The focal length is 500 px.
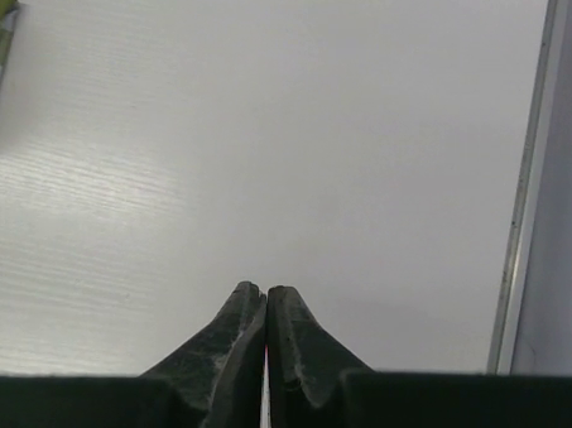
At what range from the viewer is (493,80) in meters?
0.373

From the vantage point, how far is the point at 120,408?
0.103 ft

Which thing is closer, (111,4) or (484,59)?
(111,4)

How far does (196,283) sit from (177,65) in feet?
0.482

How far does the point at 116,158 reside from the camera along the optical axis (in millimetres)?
325

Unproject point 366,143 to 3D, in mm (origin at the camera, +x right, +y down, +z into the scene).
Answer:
(57, -50, 354)

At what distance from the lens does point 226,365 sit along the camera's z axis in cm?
8.2

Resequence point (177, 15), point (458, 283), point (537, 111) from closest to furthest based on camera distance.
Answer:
point (177, 15)
point (458, 283)
point (537, 111)

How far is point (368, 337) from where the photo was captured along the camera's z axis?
0.347 meters

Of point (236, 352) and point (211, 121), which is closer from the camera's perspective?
point (236, 352)

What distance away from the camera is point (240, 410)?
0.232ft

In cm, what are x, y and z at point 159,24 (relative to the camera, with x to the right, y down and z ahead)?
(-8.5, -12.7, 33.3)

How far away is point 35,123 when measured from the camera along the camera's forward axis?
31.7 centimetres

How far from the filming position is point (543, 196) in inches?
15.40

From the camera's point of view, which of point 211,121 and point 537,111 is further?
point 537,111

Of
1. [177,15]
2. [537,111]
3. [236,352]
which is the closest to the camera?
[236,352]

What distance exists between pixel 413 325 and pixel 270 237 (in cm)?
12.0

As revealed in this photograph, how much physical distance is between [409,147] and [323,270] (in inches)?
4.26

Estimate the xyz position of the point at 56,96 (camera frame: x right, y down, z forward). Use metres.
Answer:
(-0.150, -0.076, 0.320)

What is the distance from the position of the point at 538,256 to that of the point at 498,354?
3.34 inches

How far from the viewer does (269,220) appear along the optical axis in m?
0.340

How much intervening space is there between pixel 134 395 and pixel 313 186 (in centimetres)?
31.6
